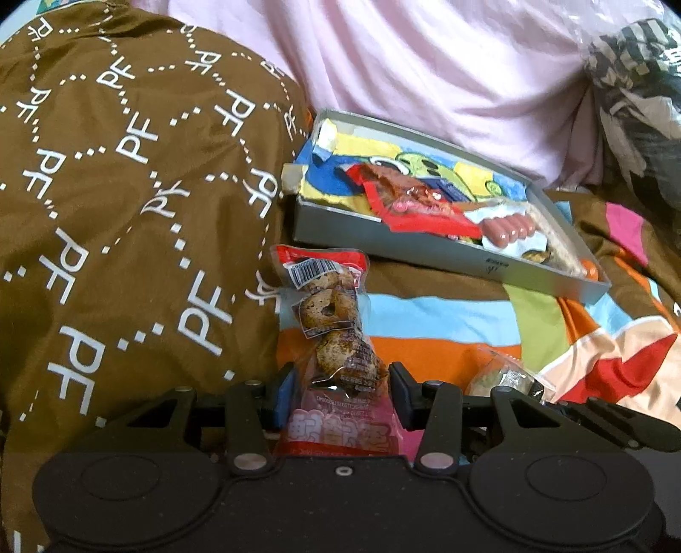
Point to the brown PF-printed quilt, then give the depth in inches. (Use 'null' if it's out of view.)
(x=127, y=221), 5.5 inches
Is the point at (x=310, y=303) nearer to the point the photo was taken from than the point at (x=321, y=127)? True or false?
true
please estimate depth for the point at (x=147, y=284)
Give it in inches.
Roughly 4.9 inches from the viewpoint.
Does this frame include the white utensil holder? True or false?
false
